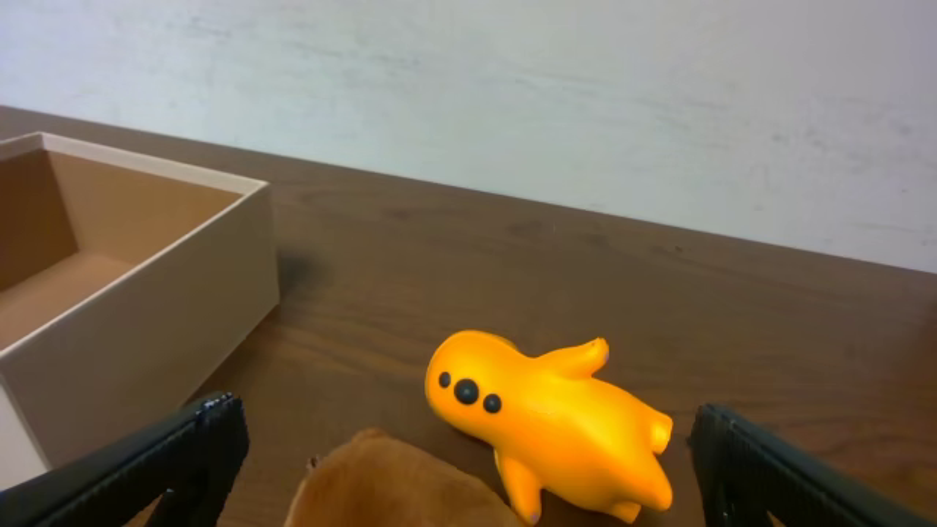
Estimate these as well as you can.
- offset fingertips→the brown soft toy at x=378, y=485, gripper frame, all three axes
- To get to the brown soft toy at x=378, y=485: 1.4 inches to the left, 3.7 inches down and 2.6 inches forward.
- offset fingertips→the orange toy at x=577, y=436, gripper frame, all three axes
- To get to the orange toy at x=577, y=436: 2.2 inches to the right, 4.1 inches down and 4.2 inches forward.
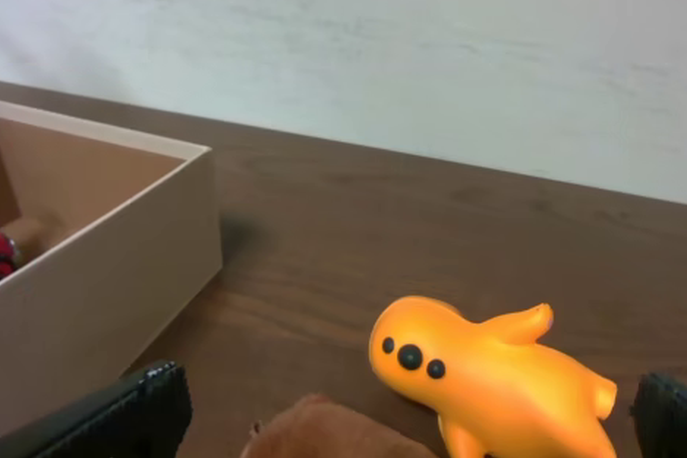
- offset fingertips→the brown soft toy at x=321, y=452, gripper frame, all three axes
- To get to the brown soft toy at x=321, y=452: 1.4 inches to the left, 3.6 inches down and 2.6 inches forward.
